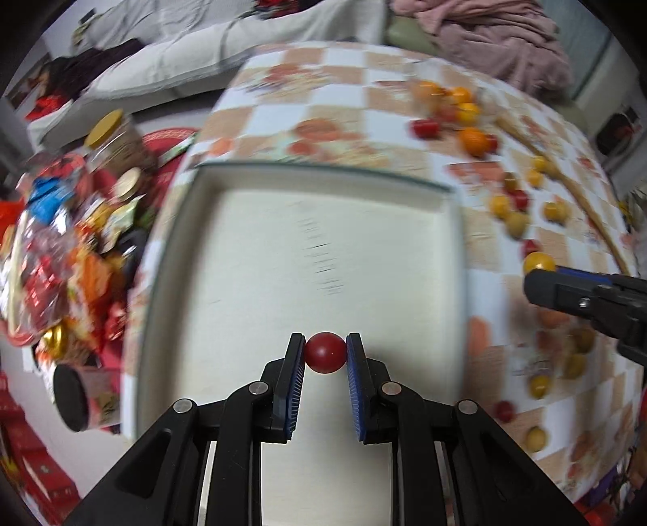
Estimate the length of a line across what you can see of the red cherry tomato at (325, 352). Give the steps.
True size ~ 2.0 cm
Edge pixels: (325, 331), (325, 373)
Apparent size = 373 - 331 = 42 px
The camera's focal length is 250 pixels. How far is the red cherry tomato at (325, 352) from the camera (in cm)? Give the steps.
Depth = focal length * true size / apparent size = 250 * 2.0 / 42 = 11.9 cm
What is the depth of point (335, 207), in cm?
19.7
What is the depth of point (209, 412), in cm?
6.9
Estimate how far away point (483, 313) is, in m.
0.174
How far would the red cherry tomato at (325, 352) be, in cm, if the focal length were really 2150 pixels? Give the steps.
Depth = focal length * true size / apparent size = 2150 * 2.0 / 42 = 102.4 cm
